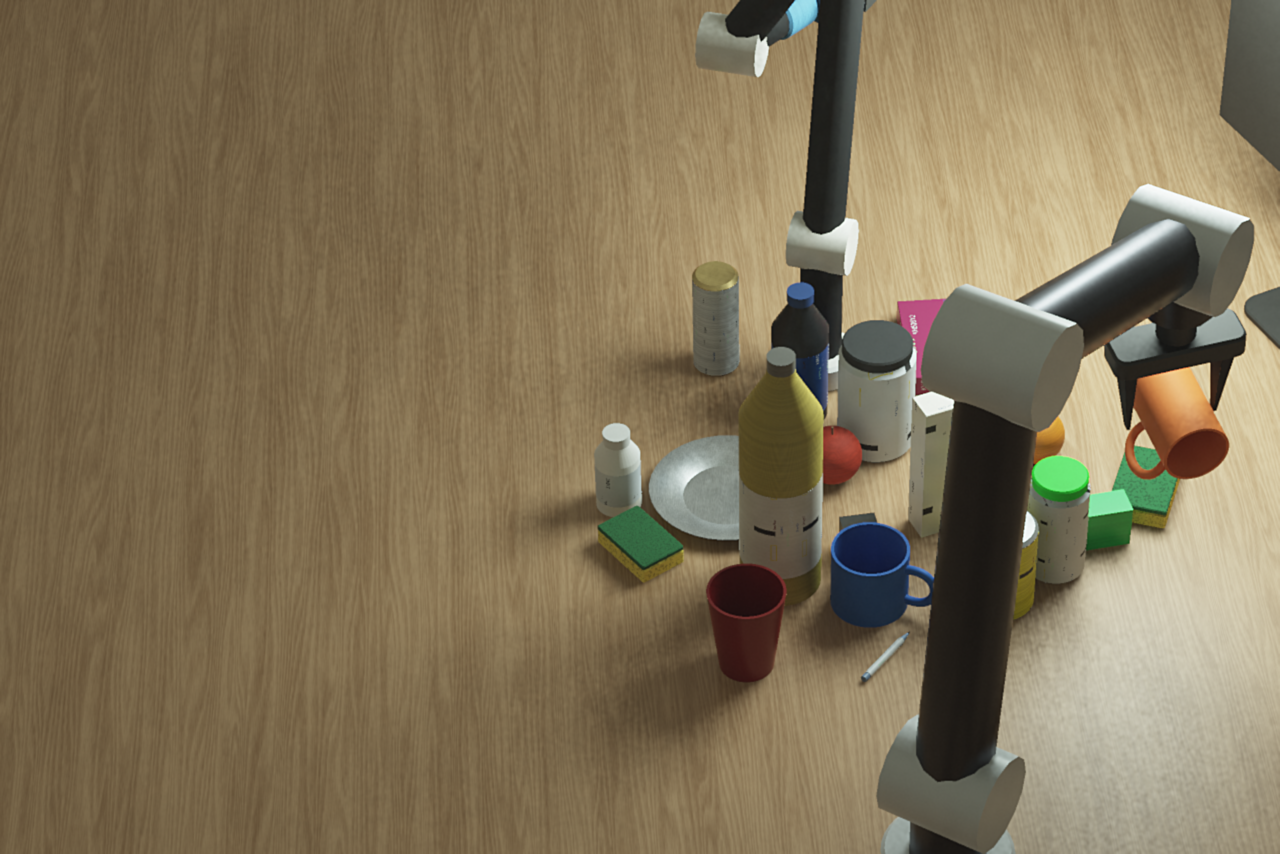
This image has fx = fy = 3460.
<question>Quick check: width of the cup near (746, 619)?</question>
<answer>0.07 m.</answer>
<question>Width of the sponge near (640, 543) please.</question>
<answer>0.06 m.</answer>
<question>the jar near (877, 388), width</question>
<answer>0.08 m.</answer>
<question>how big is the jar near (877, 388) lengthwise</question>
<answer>0.16 m.</answer>
